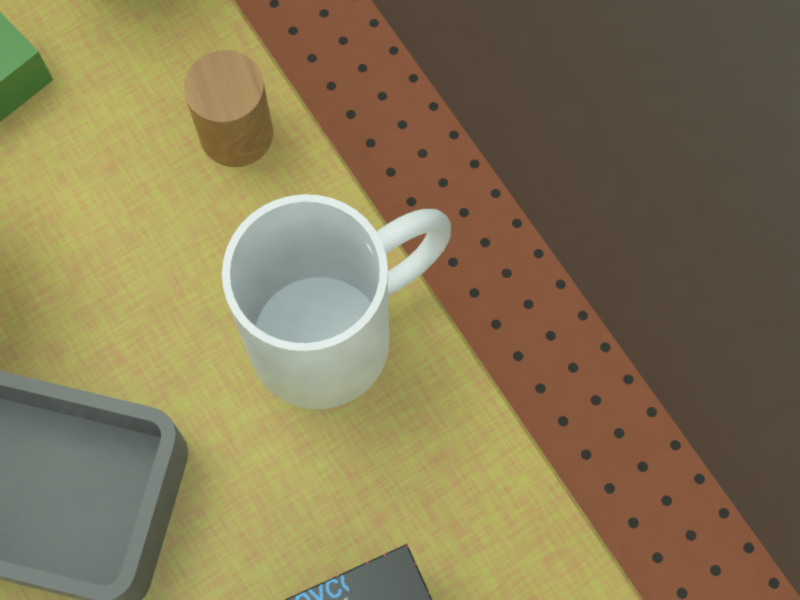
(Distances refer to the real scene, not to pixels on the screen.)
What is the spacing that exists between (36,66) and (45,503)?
0.681 ft

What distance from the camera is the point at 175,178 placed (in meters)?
0.648

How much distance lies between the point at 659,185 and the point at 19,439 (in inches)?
22.69

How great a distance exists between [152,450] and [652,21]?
46.7cm

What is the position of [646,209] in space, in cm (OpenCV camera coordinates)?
(19.6, -7.2, 107.3)

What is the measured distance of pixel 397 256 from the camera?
25.03 inches

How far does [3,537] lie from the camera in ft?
1.942

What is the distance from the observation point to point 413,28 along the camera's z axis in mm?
1368

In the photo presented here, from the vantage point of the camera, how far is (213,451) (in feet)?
1.991

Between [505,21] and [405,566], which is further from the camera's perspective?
[505,21]

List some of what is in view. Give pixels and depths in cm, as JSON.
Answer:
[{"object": "cylinder", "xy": [229, 108], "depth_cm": 60.4}]

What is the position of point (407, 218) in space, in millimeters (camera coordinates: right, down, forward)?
(3, -33, 551)

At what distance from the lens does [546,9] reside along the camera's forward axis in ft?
3.392

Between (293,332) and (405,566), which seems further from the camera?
(293,332)

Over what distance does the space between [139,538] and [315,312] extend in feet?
0.435

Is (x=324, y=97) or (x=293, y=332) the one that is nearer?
(x=293, y=332)

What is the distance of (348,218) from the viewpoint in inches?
21.38

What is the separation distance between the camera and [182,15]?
2.215ft
